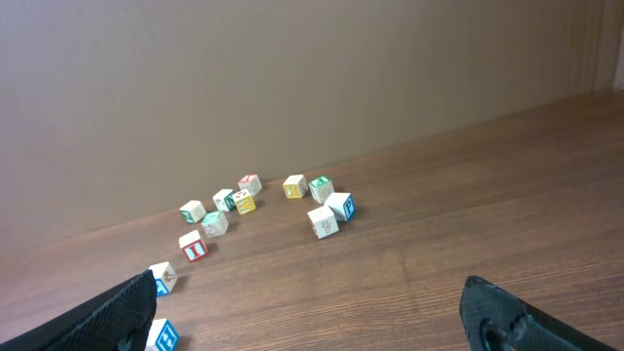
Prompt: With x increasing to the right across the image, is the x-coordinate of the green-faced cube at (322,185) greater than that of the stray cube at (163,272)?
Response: yes

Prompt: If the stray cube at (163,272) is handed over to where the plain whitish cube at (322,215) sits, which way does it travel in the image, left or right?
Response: right

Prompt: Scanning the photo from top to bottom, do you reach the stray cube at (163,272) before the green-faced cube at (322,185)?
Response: no

